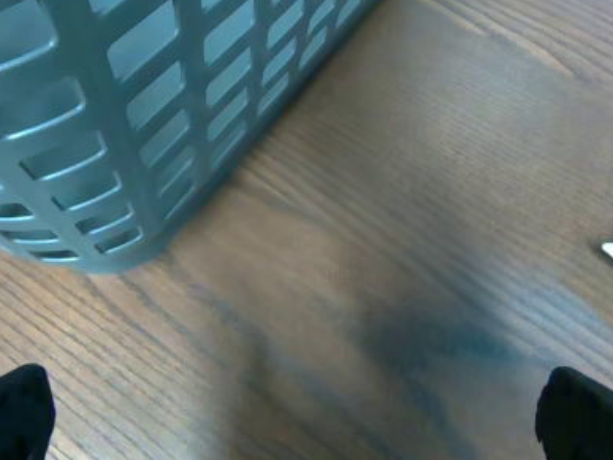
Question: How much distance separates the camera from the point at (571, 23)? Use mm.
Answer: About 346 mm

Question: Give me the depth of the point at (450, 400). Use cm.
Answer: About 23.1 cm

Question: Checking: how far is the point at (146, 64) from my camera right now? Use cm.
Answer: About 13.0 cm

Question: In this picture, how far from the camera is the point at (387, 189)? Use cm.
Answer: About 27.7 cm

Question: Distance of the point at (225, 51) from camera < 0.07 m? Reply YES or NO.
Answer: NO

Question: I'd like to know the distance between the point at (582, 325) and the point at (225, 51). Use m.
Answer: About 0.208 m

